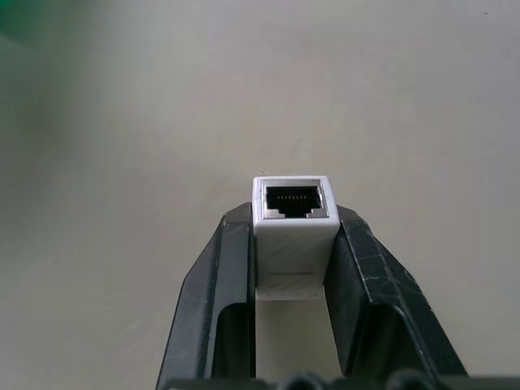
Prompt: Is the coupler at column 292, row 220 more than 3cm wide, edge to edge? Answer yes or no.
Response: no

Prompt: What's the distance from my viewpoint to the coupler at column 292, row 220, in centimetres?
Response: about 7.6cm

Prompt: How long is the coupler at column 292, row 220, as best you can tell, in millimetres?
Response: about 35mm

